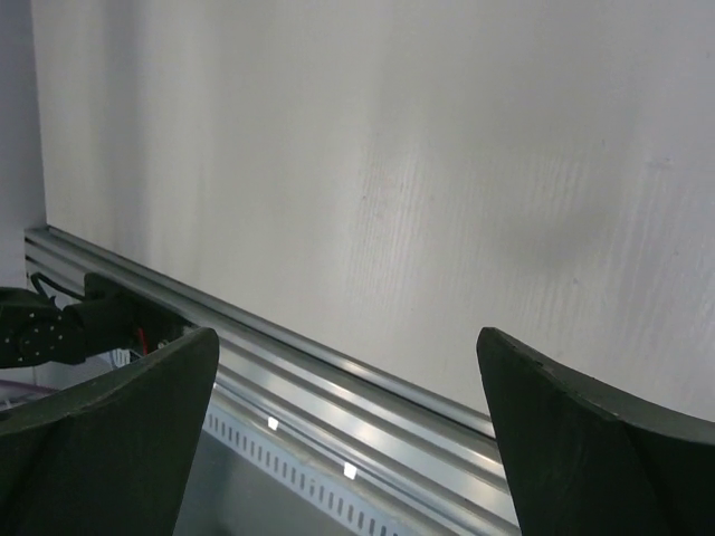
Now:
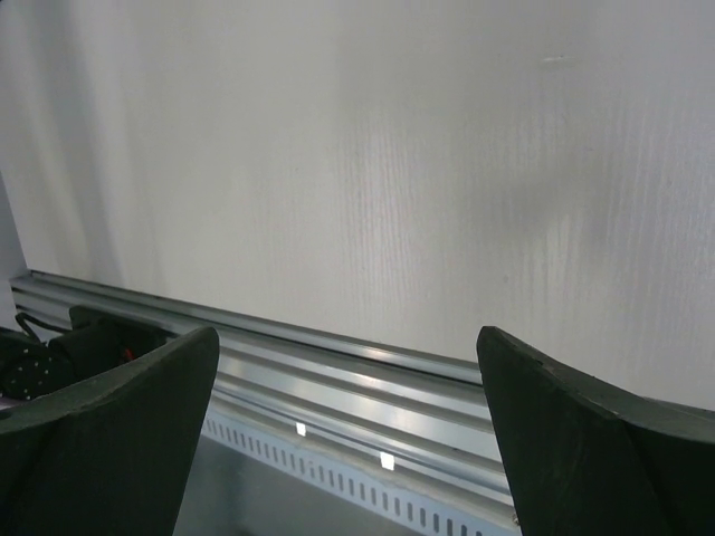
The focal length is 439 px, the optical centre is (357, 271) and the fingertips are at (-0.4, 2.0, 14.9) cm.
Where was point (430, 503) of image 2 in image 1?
[380, 515]
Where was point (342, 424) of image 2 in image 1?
[312, 428]
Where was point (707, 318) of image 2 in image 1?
out of view
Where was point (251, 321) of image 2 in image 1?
[253, 319]
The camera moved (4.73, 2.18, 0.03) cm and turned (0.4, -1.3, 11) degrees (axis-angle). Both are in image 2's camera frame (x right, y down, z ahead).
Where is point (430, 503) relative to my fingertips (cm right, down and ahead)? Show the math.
Same point in image 1: (380, 515)
Lens distortion: small
With the camera's turn undone = (380, 515) rotated by (-0.4, 1.3, -11) degrees = (437, 510)
Shift in x = 437 − 430 = 7 px, too small to triangulate
Depth ≈ 32.6 cm
Right of the camera ≈ 5.5 cm
Down from the camera ≈ 17.4 cm
Offset = (right, down, depth) − fingertips = (5.5, 17.4, 32.6) − (-0.4, 2.0, 14.9) = (5.9, 15.4, 17.7) cm
Between the fingers? no
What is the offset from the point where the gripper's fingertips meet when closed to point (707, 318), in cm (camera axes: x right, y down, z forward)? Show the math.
Same point in image 1: out of view, so can't triangulate
Depth ≈ 20.6 cm
Right of the camera ≈ 16.7 cm
Down from the camera ≈ 2.2 cm
Offset = (right, down, depth) − fingertips = (16.7, 2.2, 20.6) − (-0.4, 2.0, 14.9) = (17.1, 0.2, 5.7) cm
Between the fingers? no
